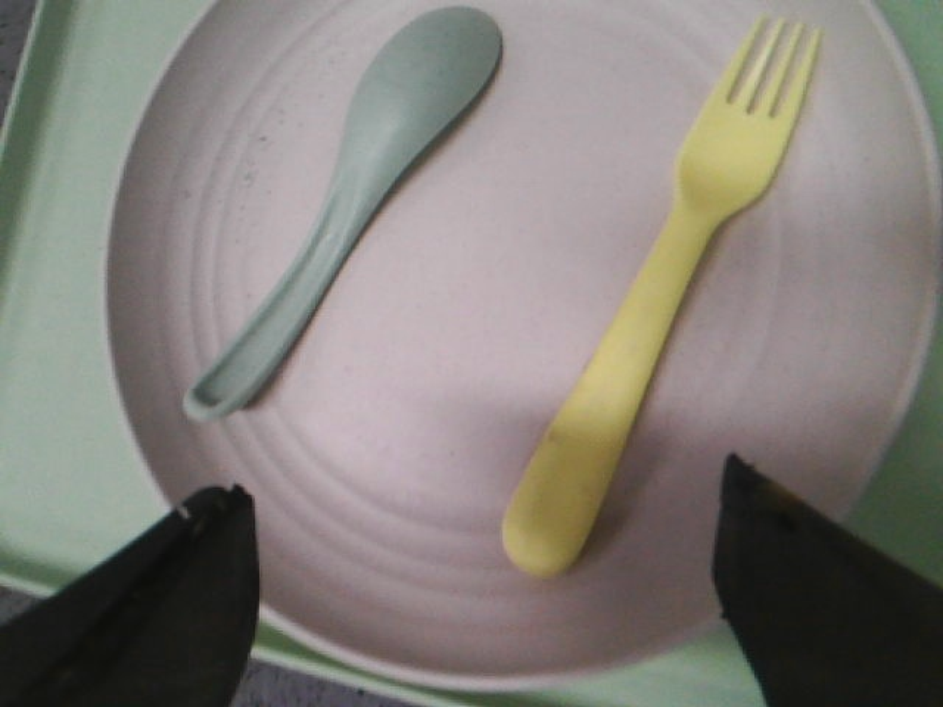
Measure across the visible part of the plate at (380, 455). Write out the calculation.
True size: about 21.4 cm
Edges: (111, 344), (927, 344)
Apparent size = 927 - 111 = 816 px
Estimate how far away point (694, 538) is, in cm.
18.2
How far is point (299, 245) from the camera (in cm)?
23.3
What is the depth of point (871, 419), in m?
0.166
